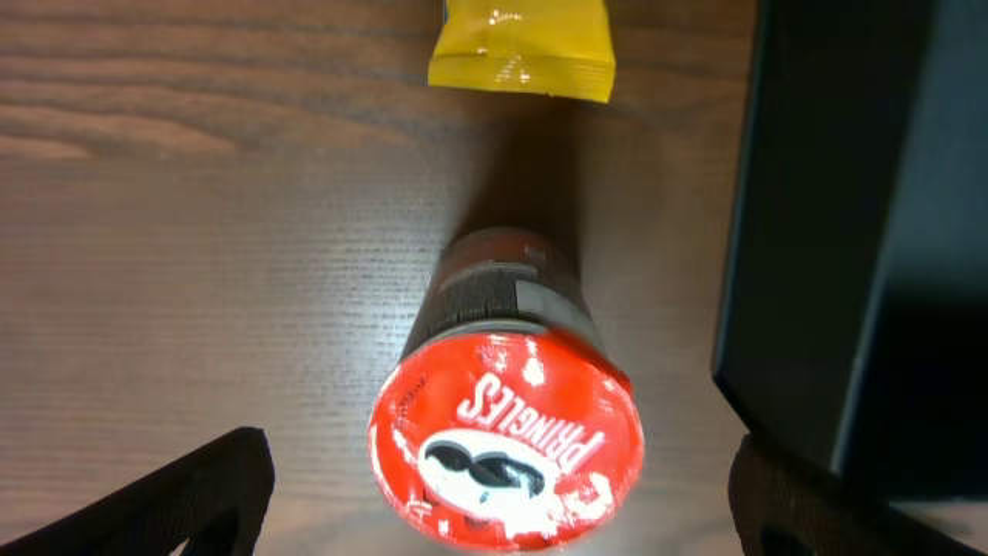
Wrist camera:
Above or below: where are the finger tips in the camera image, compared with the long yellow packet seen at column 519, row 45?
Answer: below
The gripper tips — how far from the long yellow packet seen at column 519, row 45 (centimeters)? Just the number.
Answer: 14
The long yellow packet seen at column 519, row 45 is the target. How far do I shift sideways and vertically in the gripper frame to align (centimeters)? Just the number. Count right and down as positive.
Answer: 1, -7
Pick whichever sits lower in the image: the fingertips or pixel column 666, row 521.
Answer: pixel column 666, row 521
